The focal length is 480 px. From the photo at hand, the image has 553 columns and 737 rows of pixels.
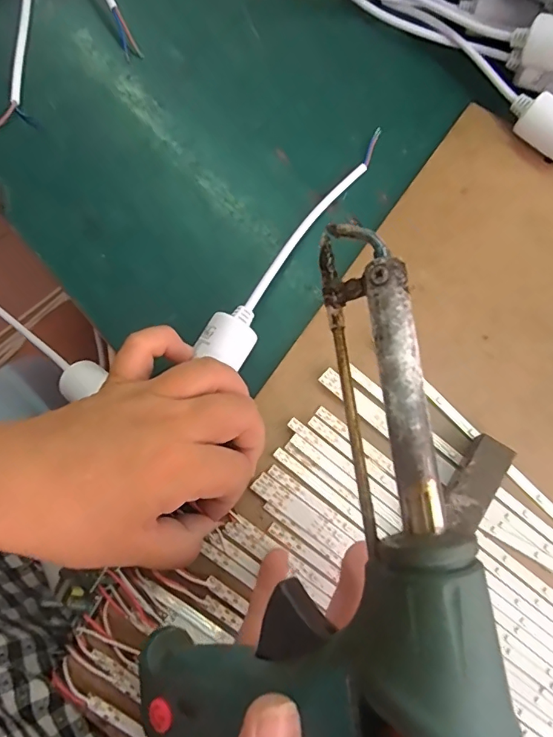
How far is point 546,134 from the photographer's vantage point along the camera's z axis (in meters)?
0.306

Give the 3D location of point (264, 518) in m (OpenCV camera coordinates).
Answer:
(-0.007, 0.081, 0.255)

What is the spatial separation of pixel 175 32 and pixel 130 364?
260 mm

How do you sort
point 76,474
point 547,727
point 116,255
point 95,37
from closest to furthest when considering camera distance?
1. point 76,474
2. point 547,727
3. point 116,255
4. point 95,37

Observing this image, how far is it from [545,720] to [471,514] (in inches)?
4.14

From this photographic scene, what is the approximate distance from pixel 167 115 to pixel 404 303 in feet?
0.852

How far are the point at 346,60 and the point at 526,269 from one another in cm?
19.9

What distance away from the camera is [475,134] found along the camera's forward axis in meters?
0.324

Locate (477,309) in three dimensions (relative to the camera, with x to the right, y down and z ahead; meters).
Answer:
(0.123, -0.036, 0.292)

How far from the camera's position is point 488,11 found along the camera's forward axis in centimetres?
33.0

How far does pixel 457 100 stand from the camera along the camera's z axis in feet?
1.092

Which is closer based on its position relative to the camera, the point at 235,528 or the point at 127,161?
the point at 235,528

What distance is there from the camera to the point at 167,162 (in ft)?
1.026

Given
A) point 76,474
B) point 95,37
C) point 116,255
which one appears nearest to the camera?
point 76,474

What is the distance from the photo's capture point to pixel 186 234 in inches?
11.79

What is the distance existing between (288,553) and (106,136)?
0.285m

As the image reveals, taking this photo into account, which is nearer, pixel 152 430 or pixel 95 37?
pixel 152 430

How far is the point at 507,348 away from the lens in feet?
0.936

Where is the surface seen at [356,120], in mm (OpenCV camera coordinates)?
(55, -170, 328)

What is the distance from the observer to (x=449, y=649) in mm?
120

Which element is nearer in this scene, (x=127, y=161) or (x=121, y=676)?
(x=121, y=676)

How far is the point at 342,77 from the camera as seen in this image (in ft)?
1.119

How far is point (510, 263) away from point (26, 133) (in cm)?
32.5
